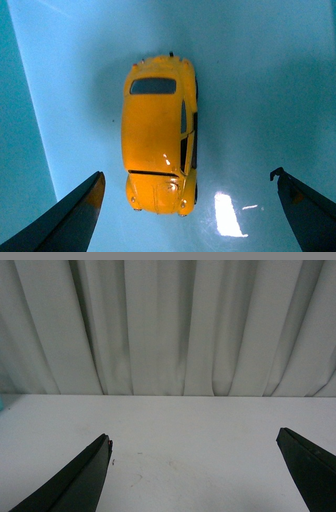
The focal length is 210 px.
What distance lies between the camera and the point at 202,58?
142 mm

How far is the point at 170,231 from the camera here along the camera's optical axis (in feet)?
0.553

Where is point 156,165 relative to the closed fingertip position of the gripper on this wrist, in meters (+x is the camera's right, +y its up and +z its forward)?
(-0.015, 0.002, 0.011)

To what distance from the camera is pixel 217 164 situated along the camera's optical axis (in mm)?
151

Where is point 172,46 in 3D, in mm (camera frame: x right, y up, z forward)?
(3, 57, 145)

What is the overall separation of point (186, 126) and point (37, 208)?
0.460 feet

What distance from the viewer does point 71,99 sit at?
0.561ft

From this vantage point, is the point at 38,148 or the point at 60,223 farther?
the point at 38,148

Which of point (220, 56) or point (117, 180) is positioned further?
point (117, 180)

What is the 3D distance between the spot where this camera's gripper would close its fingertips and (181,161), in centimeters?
1.5

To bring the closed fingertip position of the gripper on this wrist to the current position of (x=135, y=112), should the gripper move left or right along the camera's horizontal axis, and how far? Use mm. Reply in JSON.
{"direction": "left", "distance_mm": 27}

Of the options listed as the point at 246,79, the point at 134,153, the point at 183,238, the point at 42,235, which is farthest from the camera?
the point at 183,238

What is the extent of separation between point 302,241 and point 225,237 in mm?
84

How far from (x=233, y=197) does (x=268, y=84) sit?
8.2cm

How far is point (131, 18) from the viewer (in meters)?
0.149

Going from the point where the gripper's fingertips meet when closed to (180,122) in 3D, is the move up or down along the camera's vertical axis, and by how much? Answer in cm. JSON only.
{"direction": "up", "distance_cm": 2.5}

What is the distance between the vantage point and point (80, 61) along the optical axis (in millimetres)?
165

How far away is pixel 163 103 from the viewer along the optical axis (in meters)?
0.111

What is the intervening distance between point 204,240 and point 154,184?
8.0 cm

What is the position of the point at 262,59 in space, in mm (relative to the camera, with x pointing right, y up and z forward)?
(61, 45, 134)

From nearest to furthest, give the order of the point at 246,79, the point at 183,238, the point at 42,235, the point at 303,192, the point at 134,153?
the point at 42,235, the point at 303,192, the point at 134,153, the point at 246,79, the point at 183,238

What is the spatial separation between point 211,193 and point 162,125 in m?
0.076

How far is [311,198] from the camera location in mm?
80

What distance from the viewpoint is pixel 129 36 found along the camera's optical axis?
152 mm

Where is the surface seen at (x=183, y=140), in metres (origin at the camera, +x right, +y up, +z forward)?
(0.009, -0.007, 0.116)
